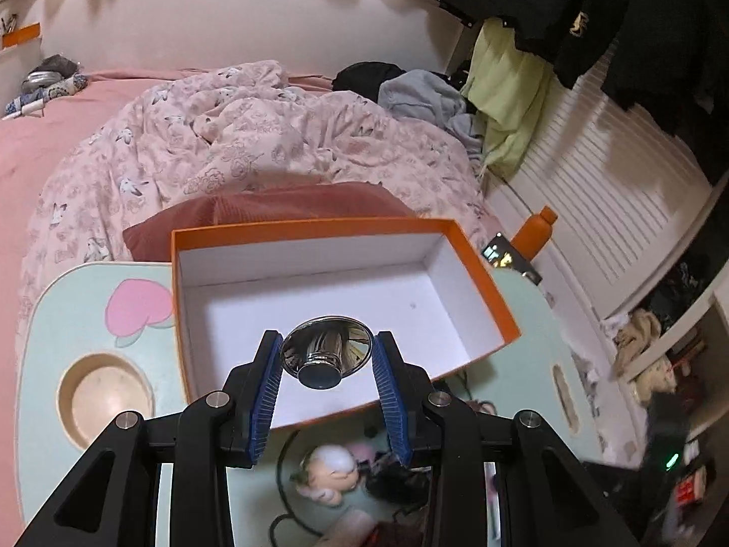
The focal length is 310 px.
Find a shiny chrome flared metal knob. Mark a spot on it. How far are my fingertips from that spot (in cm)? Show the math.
Where the fingertips would meet: at (324, 343), depth ≈ 13.1 cm
Shiny chrome flared metal knob: at (326, 353), depth ≈ 11.7 cm
Ahead = object depth - fingertip depth = 11.7 - 13.1 = -1.4 cm
Right of the fingertips ≈ 0.1 cm
Down from the fingertips ≈ 0.1 cm
Distance = √(ahead² + right² + down²) = √((-1.4)² + 0.1² + 0.1²) = 1.4 cm
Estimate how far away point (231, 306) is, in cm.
22.7
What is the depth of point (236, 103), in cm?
56.3
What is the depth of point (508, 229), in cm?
83.4
